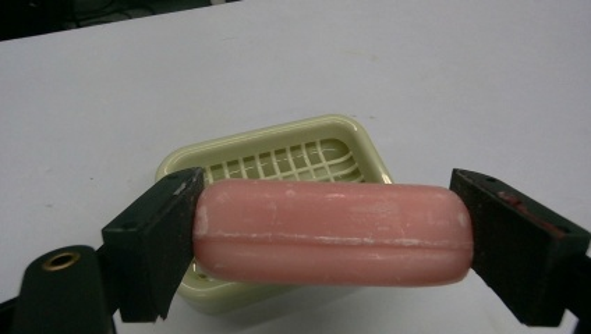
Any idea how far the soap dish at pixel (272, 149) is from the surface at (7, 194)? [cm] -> distance from the soap dish at pixel (272, 149) to the surface at (7, 194) is roughly 16.6 centimeters
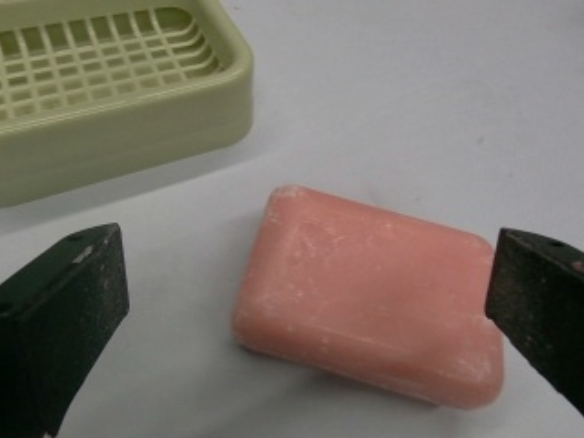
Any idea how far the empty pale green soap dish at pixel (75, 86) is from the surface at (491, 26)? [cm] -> distance from the empty pale green soap dish at pixel (75, 86) to the surface at (491, 26) is roughly 24.8 centimeters
